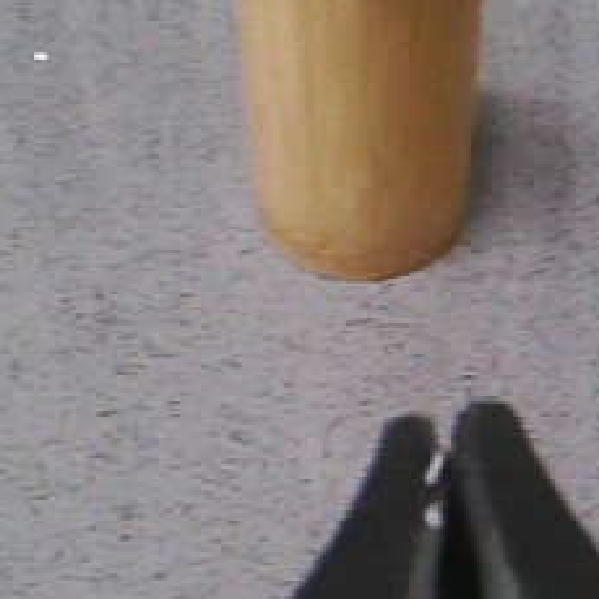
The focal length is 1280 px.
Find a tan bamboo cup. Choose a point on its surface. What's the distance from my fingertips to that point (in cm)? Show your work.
Where the fingertips would meet: pixel (475, 509), depth ≈ 11.7 cm
Tan bamboo cup: pixel (360, 55), depth ≈ 38.0 cm
Ahead = object depth − fingertip depth = 38.0 − 11.7 = 26.3 cm
Right of the fingertips ≈ -2.7 cm
Down from the fingertips ≈ -6.2 cm
Distance = √(ahead² + right² + down²) = √(26.3² + (-2.7)² + (-6.2)²) = 27.2 cm
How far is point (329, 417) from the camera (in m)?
0.406
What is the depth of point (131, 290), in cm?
44.4
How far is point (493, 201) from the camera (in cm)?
48.5
